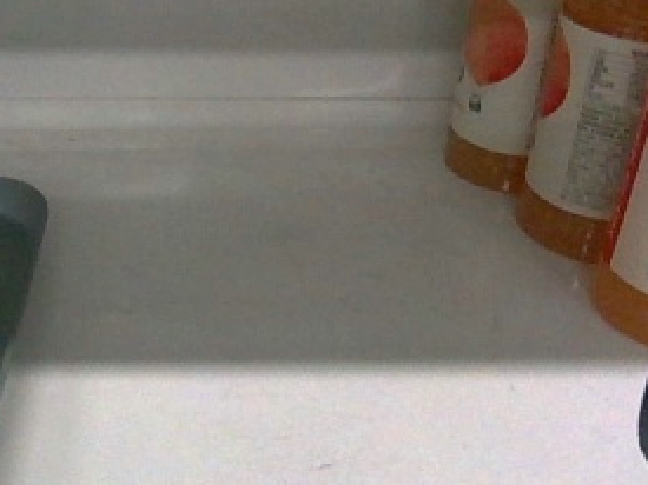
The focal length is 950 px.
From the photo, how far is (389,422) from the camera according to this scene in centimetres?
34.0

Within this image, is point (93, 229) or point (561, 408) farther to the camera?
point (93, 229)

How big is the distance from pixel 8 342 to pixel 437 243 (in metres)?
0.202

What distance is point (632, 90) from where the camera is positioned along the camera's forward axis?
0.398m

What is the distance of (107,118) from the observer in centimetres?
51.4

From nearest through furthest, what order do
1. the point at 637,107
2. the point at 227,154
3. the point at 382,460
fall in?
the point at 382,460 < the point at 637,107 < the point at 227,154

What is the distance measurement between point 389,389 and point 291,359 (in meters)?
0.038

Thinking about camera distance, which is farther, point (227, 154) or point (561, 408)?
point (227, 154)

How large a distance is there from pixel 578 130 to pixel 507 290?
74 mm

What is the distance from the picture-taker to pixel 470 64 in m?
0.474

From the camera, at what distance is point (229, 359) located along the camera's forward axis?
36.1 centimetres

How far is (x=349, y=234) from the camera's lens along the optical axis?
448 mm

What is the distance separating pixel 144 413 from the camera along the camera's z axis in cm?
33.0

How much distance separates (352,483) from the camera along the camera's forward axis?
0.313 m

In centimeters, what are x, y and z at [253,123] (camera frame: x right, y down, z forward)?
(-4.0, -6.7, 53.0)

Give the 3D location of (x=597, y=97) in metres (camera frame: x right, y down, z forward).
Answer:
(0.110, -0.060, 0.406)

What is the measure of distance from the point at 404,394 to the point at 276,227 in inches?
4.84

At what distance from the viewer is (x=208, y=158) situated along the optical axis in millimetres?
499

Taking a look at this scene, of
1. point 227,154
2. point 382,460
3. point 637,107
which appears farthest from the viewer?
point 227,154

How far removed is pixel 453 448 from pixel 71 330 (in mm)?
149

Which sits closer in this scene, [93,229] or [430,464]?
[430,464]

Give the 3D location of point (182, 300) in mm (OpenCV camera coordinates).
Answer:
(-59, 24, 392)

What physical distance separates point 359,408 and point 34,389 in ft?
0.381
